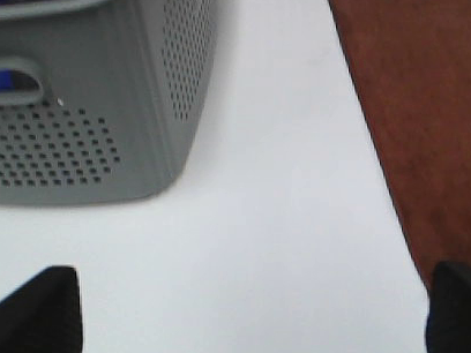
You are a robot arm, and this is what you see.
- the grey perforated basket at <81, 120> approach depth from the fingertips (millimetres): 273
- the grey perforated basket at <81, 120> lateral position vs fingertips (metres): 0.113 left
